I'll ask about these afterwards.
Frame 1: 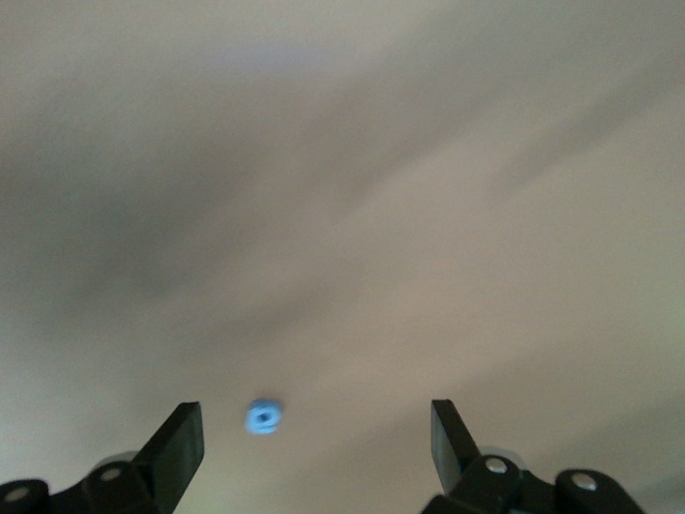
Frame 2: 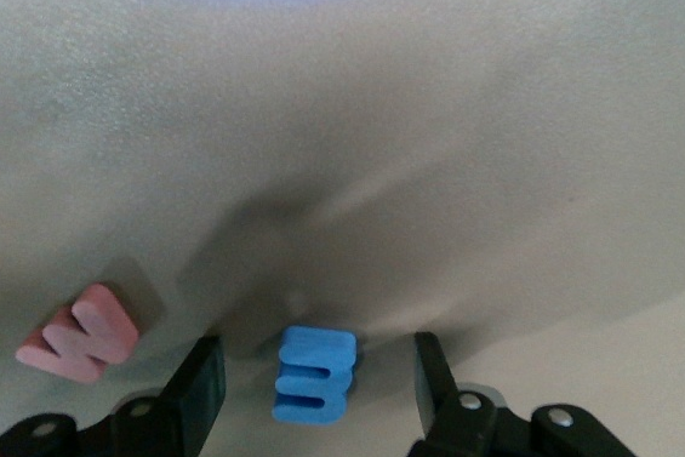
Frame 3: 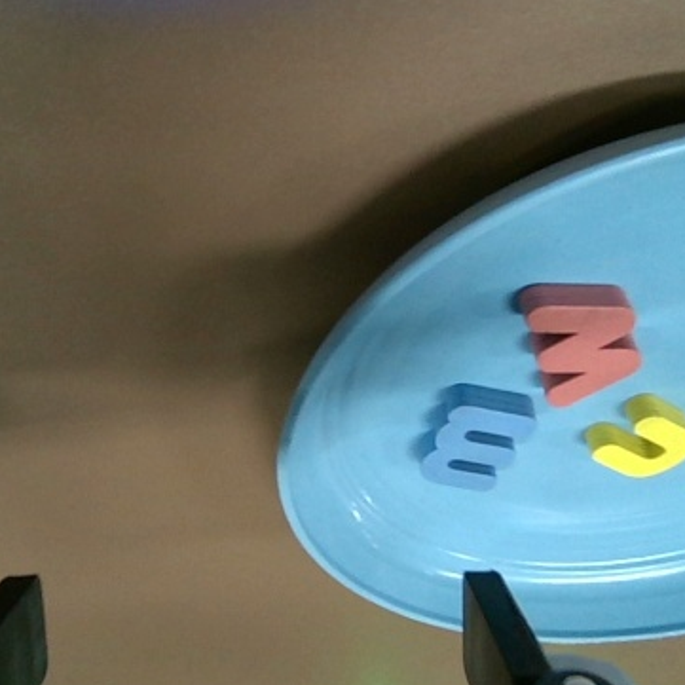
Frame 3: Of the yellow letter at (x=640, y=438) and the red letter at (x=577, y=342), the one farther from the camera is the yellow letter.
